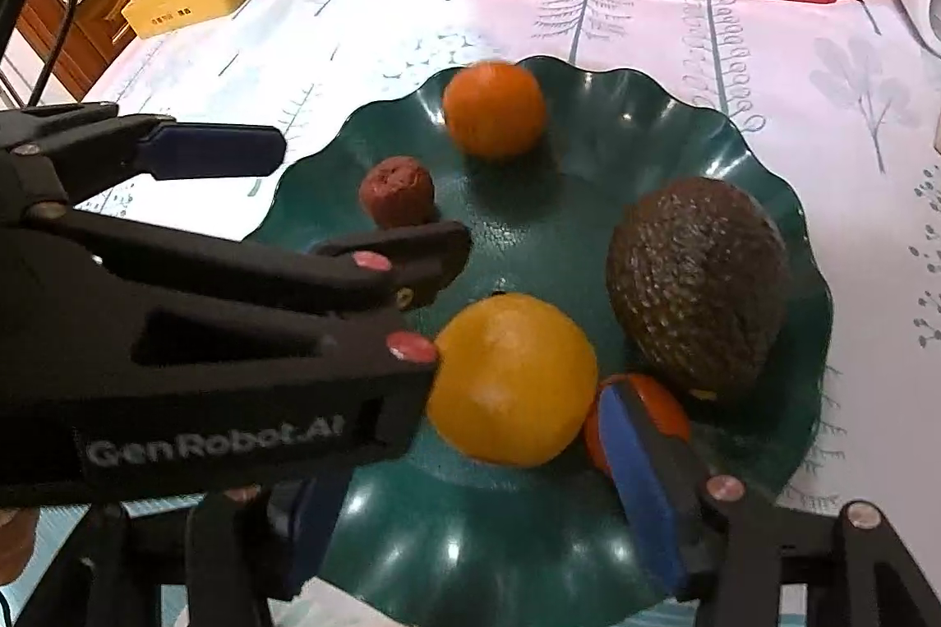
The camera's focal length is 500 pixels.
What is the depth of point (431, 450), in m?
0.173
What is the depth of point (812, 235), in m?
0.187
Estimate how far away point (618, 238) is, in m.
0.153
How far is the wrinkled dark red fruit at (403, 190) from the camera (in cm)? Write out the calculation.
Actual size: about 3.3 cm
Endpoints: (359, 200), (433, 185)
Size in pixels = sqrt((433 - 359)^2 + (200 - 185)^2) = 76 px
Distance from the camera = focal length * actual size / size in pixels = 500 * 3.3 / 76 = 21.7 cm
